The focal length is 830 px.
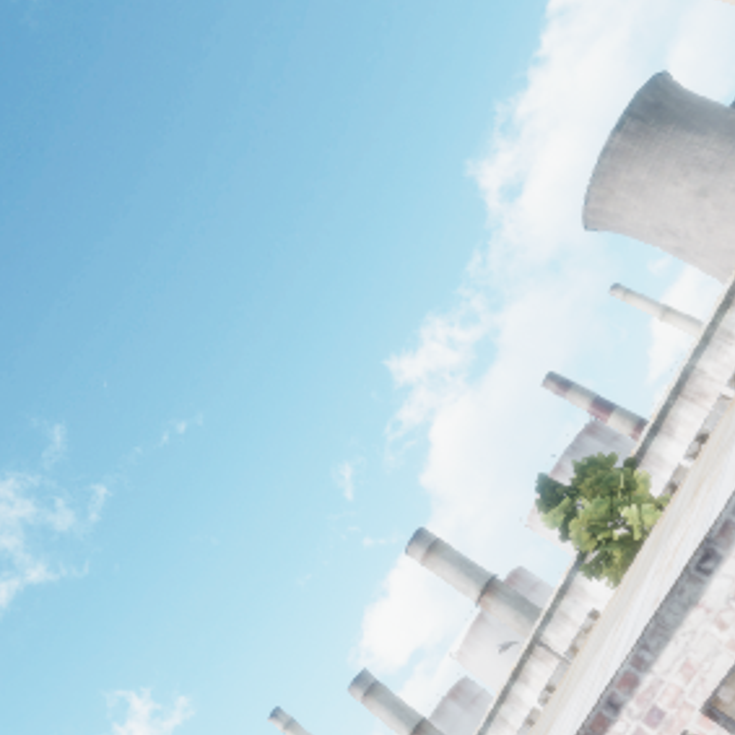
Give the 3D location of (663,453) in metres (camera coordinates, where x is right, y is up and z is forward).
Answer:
(14.34, -4.36, 42.37)

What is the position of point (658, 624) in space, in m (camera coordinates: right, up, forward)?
(2.67, -2.42, 7.95)

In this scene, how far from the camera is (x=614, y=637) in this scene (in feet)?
33.1

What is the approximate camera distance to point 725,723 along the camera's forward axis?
7.90 meters

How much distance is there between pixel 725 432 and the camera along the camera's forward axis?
429 inches

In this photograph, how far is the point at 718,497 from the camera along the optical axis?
789 centimetres

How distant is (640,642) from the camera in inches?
318

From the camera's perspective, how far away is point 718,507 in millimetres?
7476

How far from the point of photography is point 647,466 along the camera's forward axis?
141 feet

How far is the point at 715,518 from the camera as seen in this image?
23.8 ft

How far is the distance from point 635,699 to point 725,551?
73.7 inches

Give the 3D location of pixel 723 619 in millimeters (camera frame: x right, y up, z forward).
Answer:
(3104, -2252, 7612)

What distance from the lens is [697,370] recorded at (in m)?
40.7
